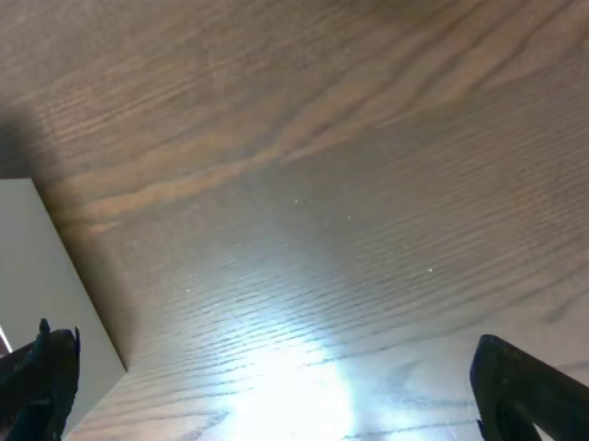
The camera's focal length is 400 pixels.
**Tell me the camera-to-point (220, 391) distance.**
33.4 cm.

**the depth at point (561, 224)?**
29.5 cm.

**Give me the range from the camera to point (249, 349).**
32.7 cm.

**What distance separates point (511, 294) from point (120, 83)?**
34.1 cm.

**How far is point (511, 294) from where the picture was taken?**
30.4 cm.

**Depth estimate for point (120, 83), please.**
30.8 cm.

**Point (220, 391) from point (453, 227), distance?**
23.1 cm.

